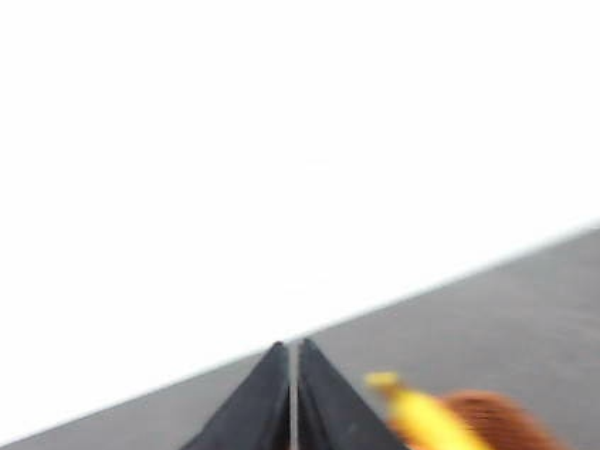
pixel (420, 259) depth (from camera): 833 millimeters
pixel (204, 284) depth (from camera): 749 millimeters
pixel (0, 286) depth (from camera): 679 millimeters
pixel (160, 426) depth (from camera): 696 millimeters
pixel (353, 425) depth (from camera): 90 millimeters
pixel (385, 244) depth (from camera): 811 millimeters
